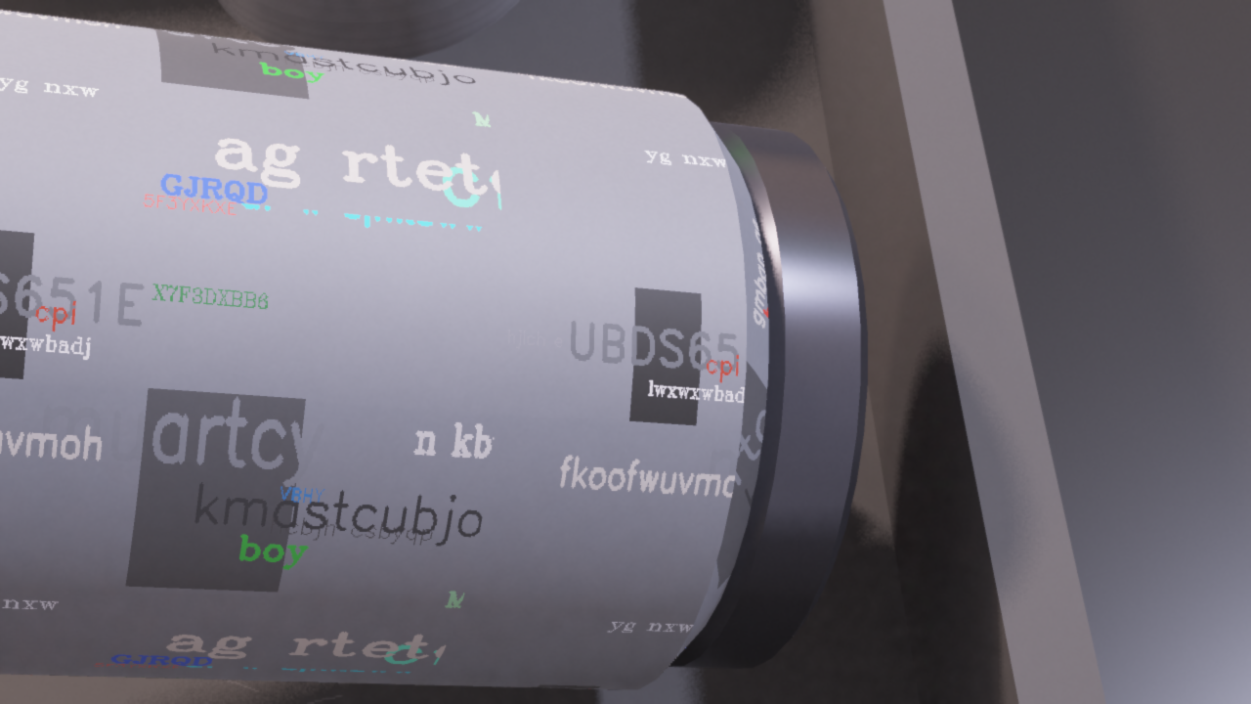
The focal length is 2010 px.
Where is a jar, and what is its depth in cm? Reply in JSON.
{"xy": [407, 370], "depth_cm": 24.7}
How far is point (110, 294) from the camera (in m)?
0.237
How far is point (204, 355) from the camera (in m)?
0.240
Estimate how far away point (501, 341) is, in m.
0.251
